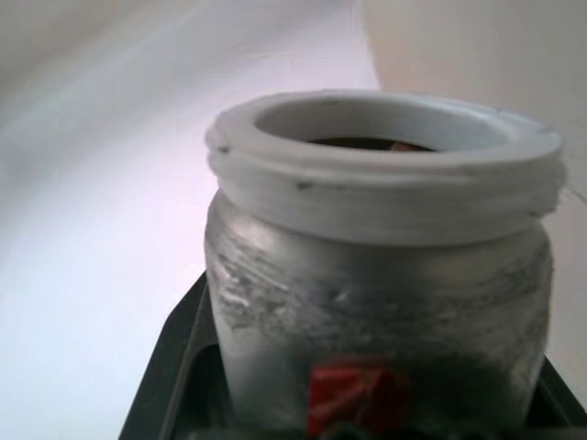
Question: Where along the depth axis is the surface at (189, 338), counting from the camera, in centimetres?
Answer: The camera is 6.3 cm from the surface at (189, 338).

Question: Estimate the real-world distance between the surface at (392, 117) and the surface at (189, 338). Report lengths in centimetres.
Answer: roughly 5.6 cm

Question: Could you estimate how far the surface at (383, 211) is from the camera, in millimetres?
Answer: Approximately 58 mm.

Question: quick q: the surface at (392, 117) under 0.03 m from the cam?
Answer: No.

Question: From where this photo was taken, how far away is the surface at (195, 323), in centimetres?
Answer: 6.5 cm or so.

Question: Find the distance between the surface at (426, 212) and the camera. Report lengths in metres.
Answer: It's roughly 0.061 m from the lens.

